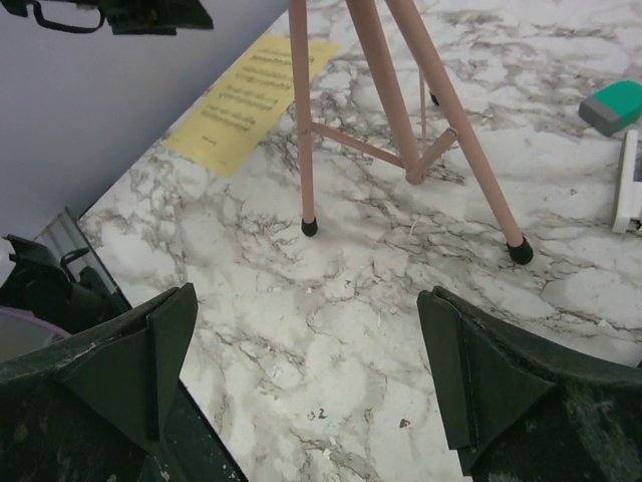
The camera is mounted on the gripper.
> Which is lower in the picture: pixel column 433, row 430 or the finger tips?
pixel column 433, row 430
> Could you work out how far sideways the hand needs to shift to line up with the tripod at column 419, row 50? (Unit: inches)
3 to the right
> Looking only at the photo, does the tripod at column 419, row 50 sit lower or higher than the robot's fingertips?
higher
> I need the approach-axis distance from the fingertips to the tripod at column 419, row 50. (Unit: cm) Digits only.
18
